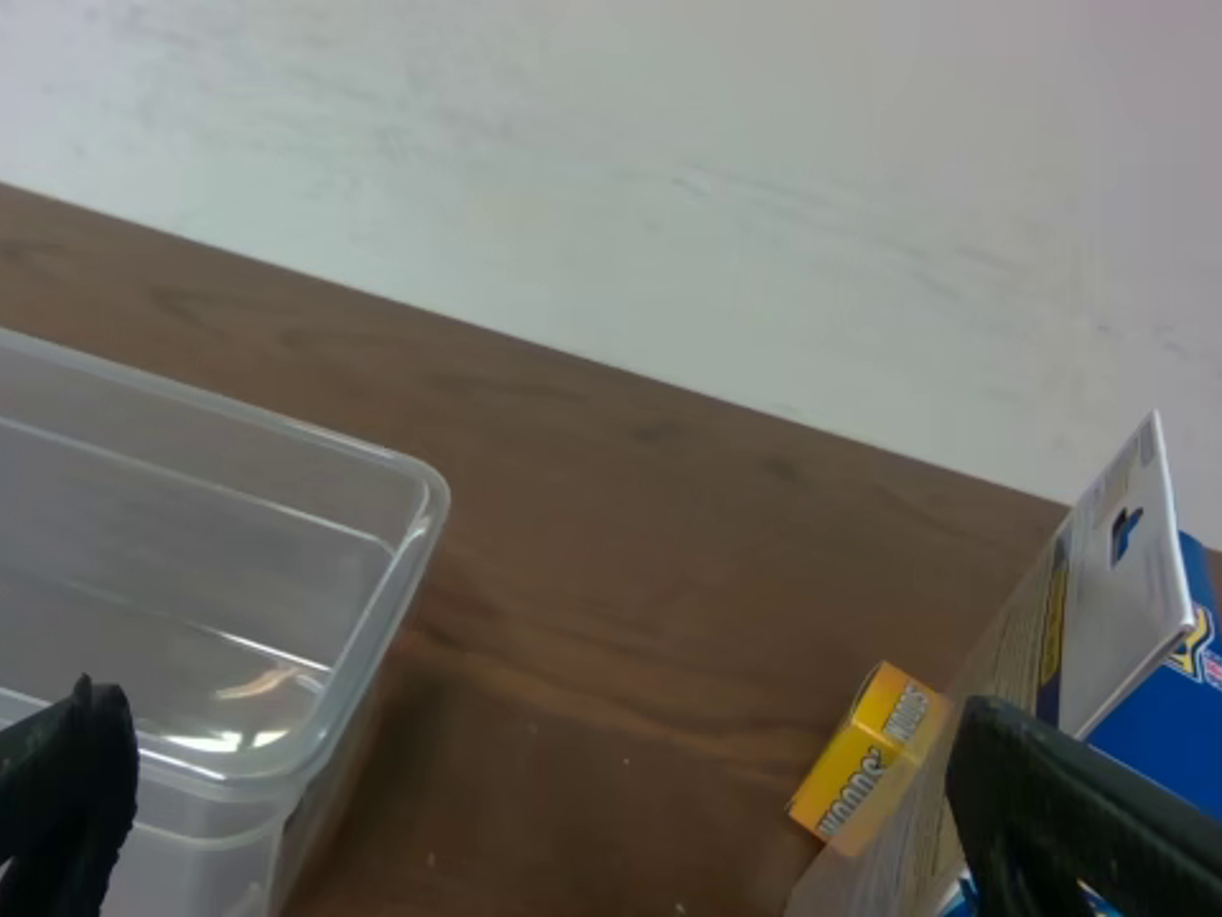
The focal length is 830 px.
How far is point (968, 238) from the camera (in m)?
0.526
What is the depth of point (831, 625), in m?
0.418
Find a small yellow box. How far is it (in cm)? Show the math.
Location: (866, 750)
Edge pixels: (819, 839), (919, 680)
Apparent size = sqrt((919 - 819)^2 + (839 - 680)^2) = 188 px
True size: about 6.9 cm
Depth = focal length * true size / apparent size = 830 * 6.9 / 188 = 30.5 cm
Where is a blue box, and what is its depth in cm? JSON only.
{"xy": [1207, 689], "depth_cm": 13.7}
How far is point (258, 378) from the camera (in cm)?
48.4
